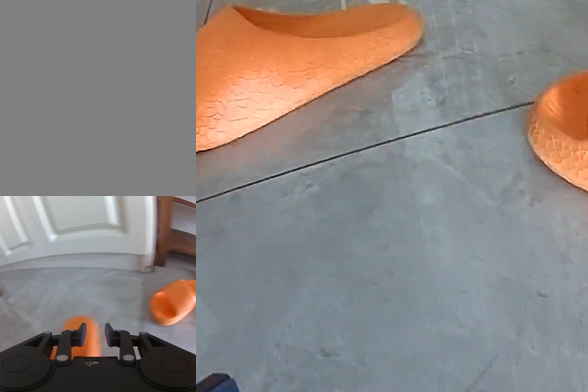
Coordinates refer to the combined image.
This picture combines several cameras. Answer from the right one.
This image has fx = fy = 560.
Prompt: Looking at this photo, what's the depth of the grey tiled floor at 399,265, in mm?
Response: The grey tiled floor at 399,265 sits about 274 mm away.

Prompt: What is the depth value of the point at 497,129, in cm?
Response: About 34.1 cm from the camera.

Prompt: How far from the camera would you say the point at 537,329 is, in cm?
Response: Depth: 23.0 cm.

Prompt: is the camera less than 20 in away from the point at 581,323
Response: Yes.

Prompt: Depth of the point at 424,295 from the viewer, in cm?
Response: I'd estimate 25.7 cm.

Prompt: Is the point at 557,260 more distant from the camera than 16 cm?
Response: Yes.

